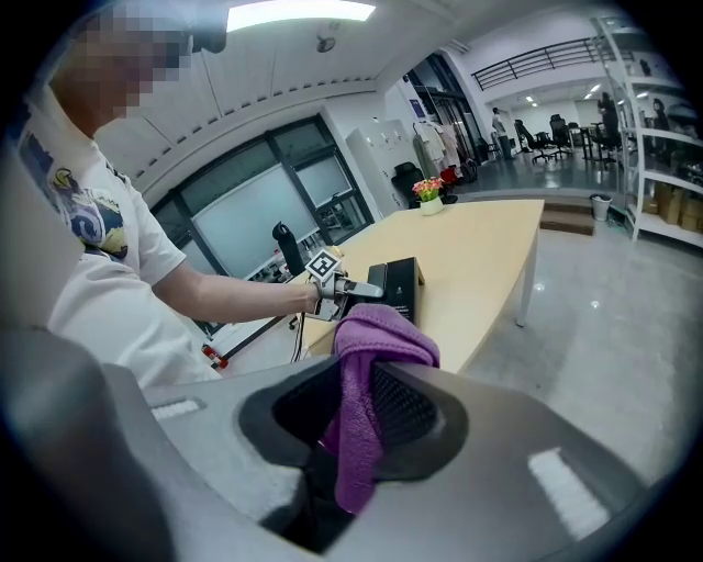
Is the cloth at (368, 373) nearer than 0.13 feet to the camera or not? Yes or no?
no
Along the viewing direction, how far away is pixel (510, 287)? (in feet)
1 foot
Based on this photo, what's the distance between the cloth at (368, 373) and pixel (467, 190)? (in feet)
12 feet
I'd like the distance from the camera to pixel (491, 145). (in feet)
12 feet
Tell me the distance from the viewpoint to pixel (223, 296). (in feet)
1 foot
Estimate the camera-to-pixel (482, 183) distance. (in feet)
8 feet
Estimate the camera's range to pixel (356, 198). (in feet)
9 feet
